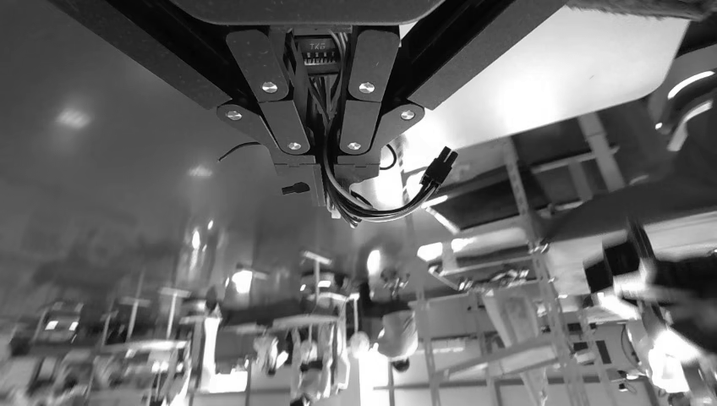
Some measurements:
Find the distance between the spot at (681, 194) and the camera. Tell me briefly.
Maybe 108 centimetres.
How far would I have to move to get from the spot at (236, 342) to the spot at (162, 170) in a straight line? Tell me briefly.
Roughly 470 centimetres.
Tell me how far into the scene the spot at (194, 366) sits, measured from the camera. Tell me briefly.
507 centimetres, roughly.
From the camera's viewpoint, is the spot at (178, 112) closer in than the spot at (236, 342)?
Yes
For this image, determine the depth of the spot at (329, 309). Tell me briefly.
Looks like 376 centimetres.
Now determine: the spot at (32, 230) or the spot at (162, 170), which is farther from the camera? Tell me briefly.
Farther: the spot at (32, 230)
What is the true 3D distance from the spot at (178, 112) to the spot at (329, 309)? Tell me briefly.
~256 centimetres
